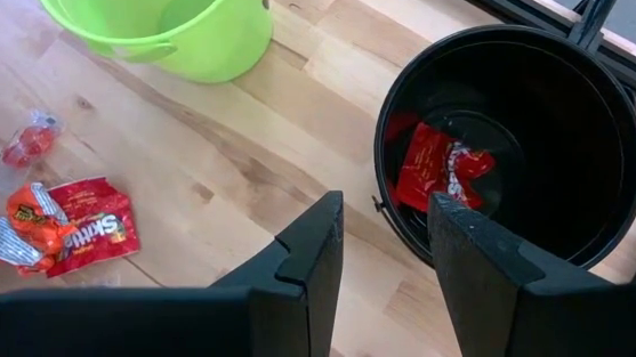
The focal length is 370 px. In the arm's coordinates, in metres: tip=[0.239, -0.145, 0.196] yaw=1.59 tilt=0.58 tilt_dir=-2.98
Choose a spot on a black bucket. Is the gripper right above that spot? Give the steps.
Black bucket: pixel (507, 84)
Spot straight below the gripper: (396, 220)
Error right in the image ≈ 0.083 m
Error up in the image ≈ 0.098 m
Image right, in the arm's axes = (cos(yaw), sin(yaw)) = (cos(1.59), sin(1.59)) = (-0.019, 1.000)
Image up, in the arm's axes = (-sin(yaw), cos(yaw)) = (-1.000, -0.019)
Move = error right · image right + error up · image up = 0.083 · (-0.019, 1.000) + 0.098 · (-1.000, -0.019) = (-0.100, 0.081) m
Goal = tip + move = (0.239, -0.145) + (-0.100, 0.081) = (0.139, -0.064) m
Length of the move = √((-0.100)² + 0.081²) = 0.129 m
Lined up (within 0.02 m)? 0.129 ≥ 0.02, so no
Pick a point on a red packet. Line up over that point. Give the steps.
Red packet: pixel (96, 207)
Spot straight below the gripper: (396, 220)
Error right in the image ≈ -0.255 m
Error up in the image ≈ 0.013 m
Image right, in the arm's axes = (cos(yaw), sin(yaw)) = (cos(1.59), sin(1.59)) = (-0.019, 1.000)
Image up, in the arm's axes = (-sin(yaw), cos(yaw)) = (-1.000, -0.019)
Move = error right · image right + error up · image up = -0.255 · (-0.019, 1.000) + 0.013 · (-1.000, -0.019) = (-0.008, -0.255) m
Goal = tip + move = (0.239, -0.145) + (-0.008, -0.255) = (0.231, -0.400) m
Length of the move = √((-0.008)² + (-0.255)²) = 0.255 m
Lined up to begin with (within 0.02 m)? 0.255 ≥ 0.02, so no
